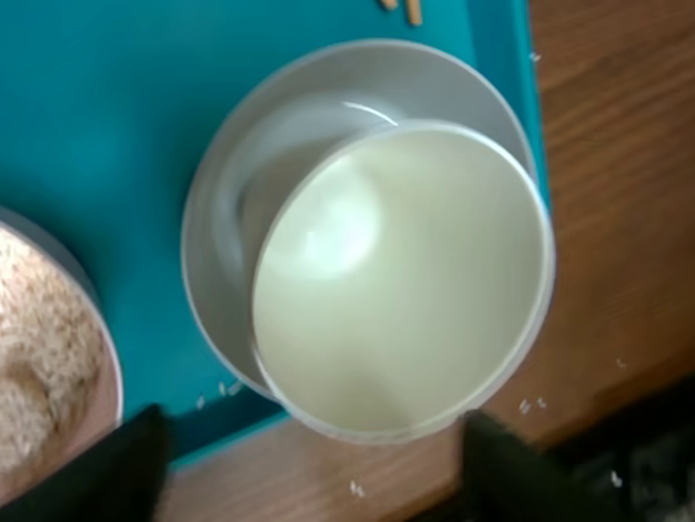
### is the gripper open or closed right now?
it looks open, with its two dark fingers apart.

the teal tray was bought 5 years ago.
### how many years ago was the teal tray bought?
it was bought 5 years ago.

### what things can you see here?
round containers, rice-like grains, a teal tray, a wooden surface

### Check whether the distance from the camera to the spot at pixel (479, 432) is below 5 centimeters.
nope

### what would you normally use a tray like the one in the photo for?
carrying or holding things

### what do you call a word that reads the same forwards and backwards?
it's called a palindrome.

